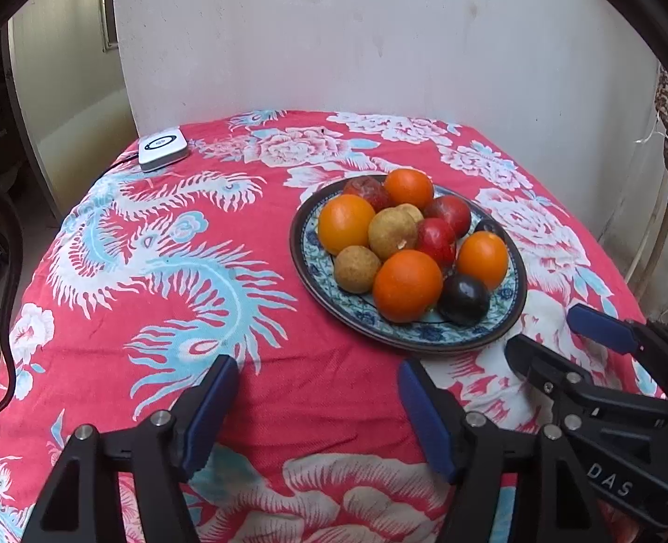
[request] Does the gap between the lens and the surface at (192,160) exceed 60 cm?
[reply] no
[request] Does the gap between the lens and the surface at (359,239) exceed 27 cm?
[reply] no
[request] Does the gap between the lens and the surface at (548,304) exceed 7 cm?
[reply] yes
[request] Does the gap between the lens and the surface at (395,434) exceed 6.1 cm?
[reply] yes
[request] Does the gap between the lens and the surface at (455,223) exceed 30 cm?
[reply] no
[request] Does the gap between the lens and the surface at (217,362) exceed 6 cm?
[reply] yes
